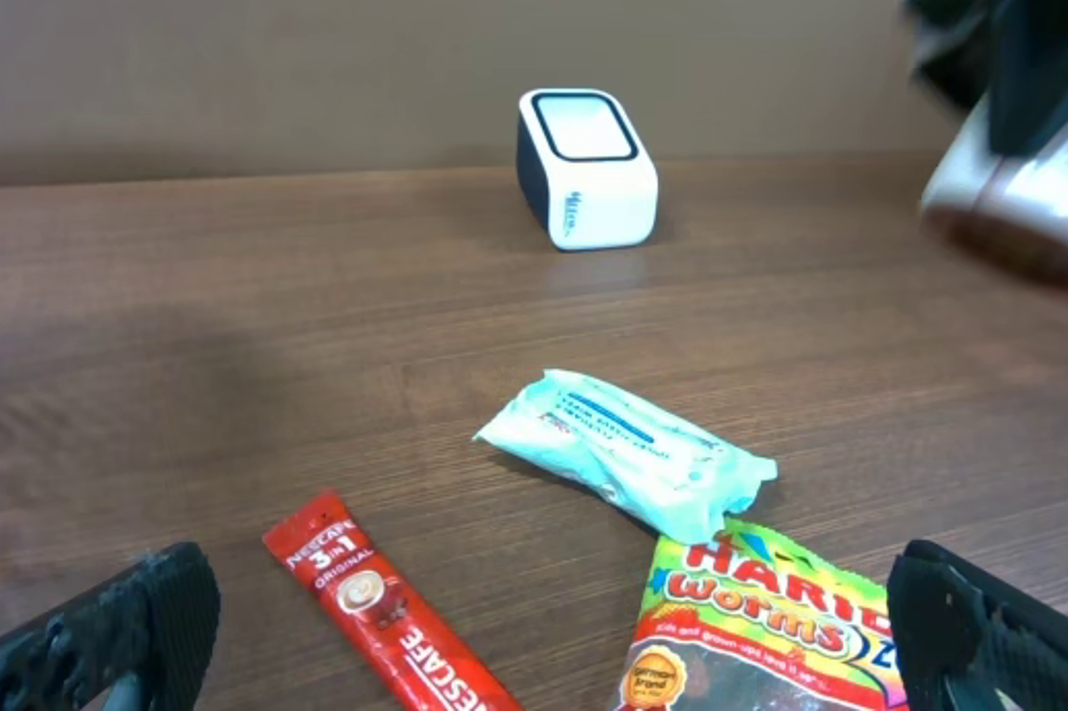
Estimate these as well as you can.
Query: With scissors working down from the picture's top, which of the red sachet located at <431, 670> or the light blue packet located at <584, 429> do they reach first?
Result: the light blue packet
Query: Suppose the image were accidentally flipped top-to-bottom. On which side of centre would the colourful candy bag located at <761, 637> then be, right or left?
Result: right
